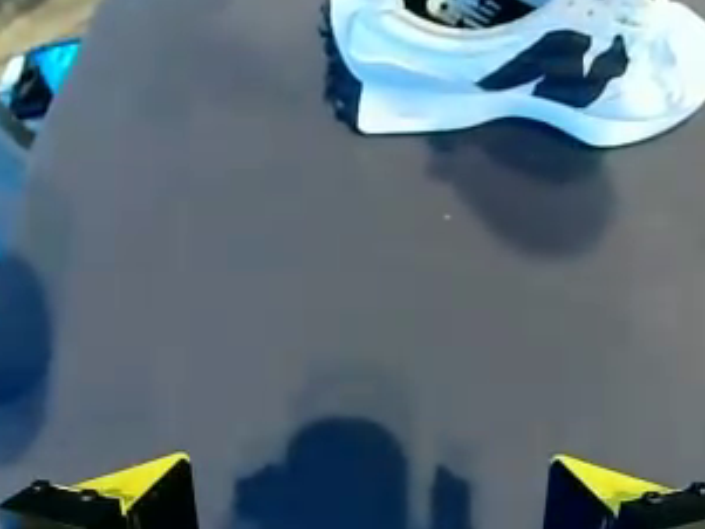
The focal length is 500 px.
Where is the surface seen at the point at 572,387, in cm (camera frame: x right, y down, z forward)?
(12.7, 7.1, 25.9)

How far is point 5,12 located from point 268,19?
6.281 feet

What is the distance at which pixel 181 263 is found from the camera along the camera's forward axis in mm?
287

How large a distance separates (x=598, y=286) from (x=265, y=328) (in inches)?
7.90

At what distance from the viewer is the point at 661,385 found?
25.6cm

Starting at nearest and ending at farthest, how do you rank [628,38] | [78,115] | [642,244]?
[628,38] < [642,244] < [78,115]

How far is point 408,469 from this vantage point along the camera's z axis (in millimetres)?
250

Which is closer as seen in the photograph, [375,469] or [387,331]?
[375,469]

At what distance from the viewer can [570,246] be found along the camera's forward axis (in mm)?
283

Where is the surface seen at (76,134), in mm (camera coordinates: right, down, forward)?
(-206, -98, 317)

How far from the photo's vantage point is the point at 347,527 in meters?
0.242

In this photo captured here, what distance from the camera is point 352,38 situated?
9.61 inches

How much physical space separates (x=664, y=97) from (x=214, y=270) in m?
0.309

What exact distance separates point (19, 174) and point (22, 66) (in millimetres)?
439

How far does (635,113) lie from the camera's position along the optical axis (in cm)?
27.4

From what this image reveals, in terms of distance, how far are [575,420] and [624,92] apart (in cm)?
20.5

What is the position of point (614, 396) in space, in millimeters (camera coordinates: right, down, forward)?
(156, 78, 256)

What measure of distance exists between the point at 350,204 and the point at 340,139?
4.6 cm

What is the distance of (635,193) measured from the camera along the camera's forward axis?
0.292 m

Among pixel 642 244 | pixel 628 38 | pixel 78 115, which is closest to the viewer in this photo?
pixel 628 38

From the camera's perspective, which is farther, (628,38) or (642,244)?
(642,244)

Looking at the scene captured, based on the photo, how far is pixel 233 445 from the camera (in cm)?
25.6
